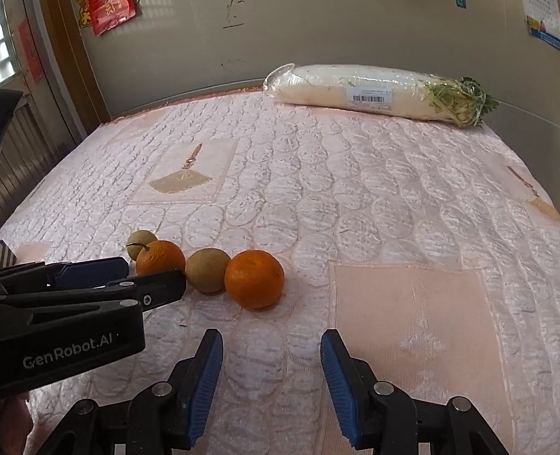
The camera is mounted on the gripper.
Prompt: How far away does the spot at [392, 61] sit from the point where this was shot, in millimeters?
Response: Approx. 536 millimeters.

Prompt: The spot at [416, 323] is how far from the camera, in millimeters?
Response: Approx. 126 millimeters.

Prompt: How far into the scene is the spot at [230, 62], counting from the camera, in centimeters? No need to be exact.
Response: Approx. 60 centimeters.

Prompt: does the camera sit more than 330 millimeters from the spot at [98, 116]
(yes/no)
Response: Yes.

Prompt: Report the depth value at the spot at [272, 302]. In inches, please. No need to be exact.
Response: Approx. 6 inches.

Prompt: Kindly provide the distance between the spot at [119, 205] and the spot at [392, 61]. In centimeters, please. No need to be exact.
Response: Approx. 66 centimeters.

